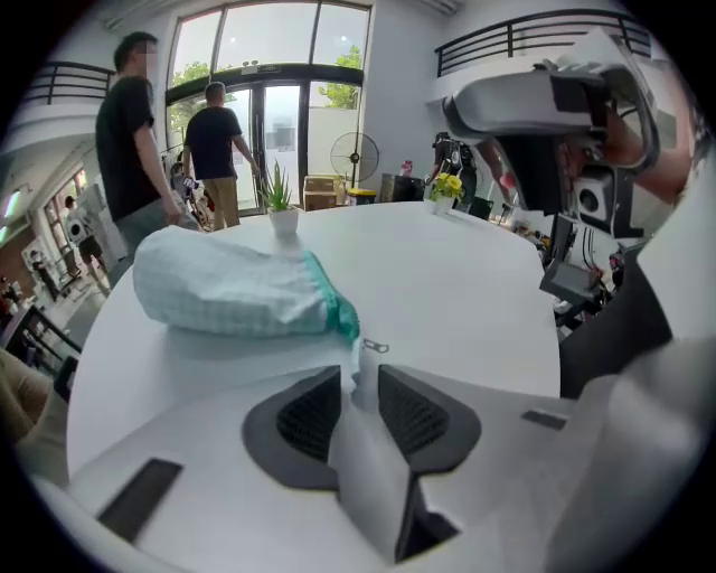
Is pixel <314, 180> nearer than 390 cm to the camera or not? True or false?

True.

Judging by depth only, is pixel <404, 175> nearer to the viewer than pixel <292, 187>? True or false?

True.

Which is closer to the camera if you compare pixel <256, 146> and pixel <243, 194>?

pixel <256, 146>

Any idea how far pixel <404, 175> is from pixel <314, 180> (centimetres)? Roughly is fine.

140

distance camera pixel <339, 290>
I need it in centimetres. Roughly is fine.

19

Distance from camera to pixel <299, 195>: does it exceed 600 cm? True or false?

False.

